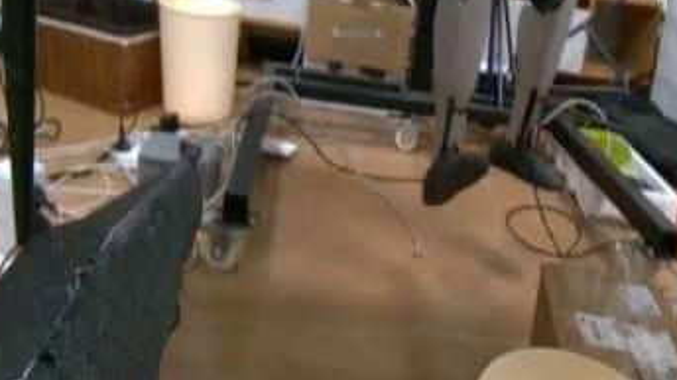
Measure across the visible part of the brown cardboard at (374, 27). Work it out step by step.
Actual size ≈ 35.1 cm
Endpoints: (308, 19), (412, 33)
Size in pixels = sqrt((412 - 308)^2 + (33 - 19)^2) = 105 px
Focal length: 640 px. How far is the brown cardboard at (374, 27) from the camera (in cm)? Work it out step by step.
Depth = focal length * actual size / size in pixels = 640 * 35.1 / 105 = 213.9 cm
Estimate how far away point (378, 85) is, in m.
2.068
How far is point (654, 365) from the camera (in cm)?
88.2
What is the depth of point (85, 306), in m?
0.079
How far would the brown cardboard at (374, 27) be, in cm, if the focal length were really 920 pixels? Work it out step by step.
Depth = focal length * actual size / size in pixels = 920 * 35.1 / 105 = 307.5 cm
